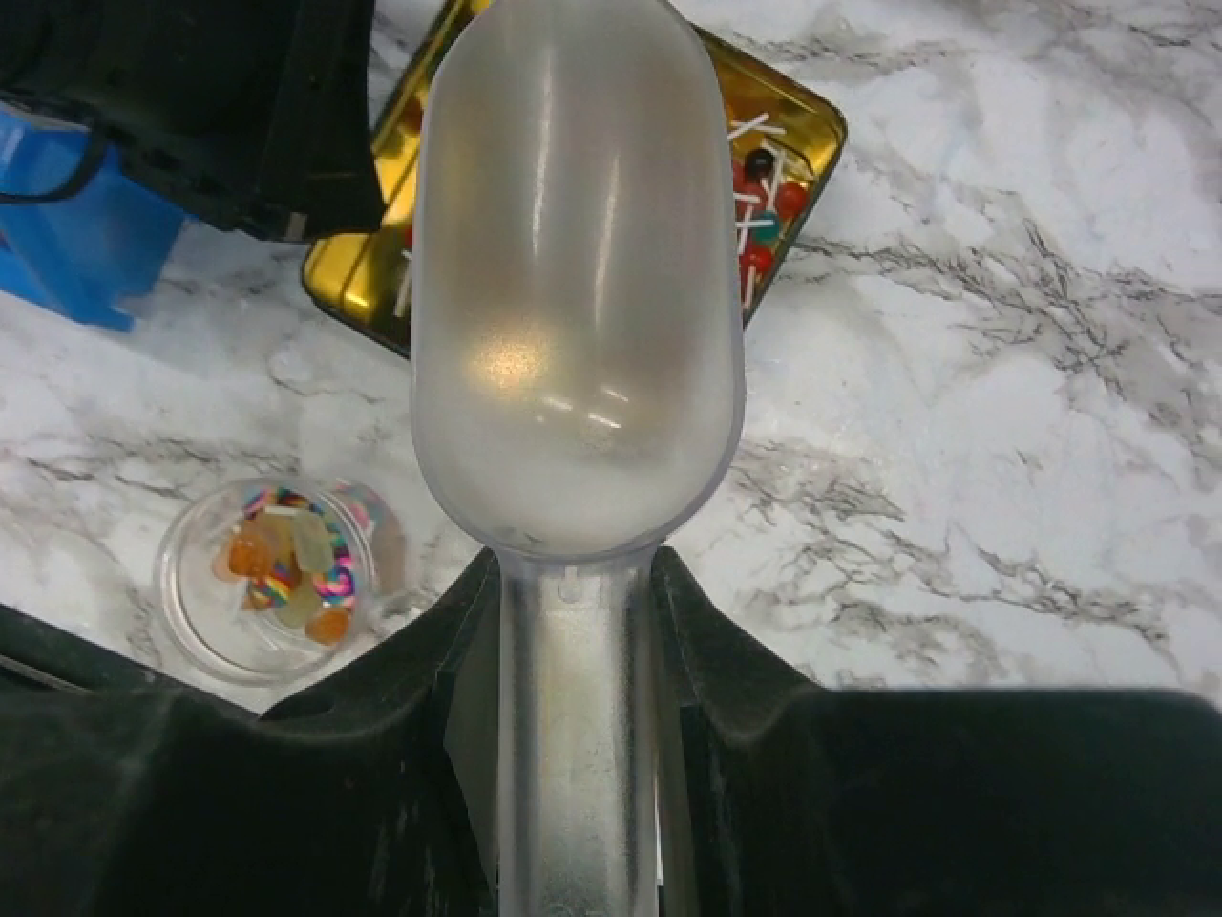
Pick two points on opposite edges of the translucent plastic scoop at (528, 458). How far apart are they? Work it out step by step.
Physical span ≈ 5.2 cm
Endpoints: (419, 458), (728, 458)
Apparent span = 728 - 419 = 309 px
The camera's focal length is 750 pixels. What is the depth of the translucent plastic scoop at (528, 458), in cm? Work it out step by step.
Depth = focal length · physical span / apparent span = 750 · 5.2 / 309 = 12.6 cm
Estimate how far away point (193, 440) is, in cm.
34.8
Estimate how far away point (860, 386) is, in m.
0.356
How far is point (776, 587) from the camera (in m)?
0.355
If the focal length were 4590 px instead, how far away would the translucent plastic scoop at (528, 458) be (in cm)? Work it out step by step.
Depth = focal length · physical span / apparent span = 4590 · 5.2 / 309 = 77.2 cm
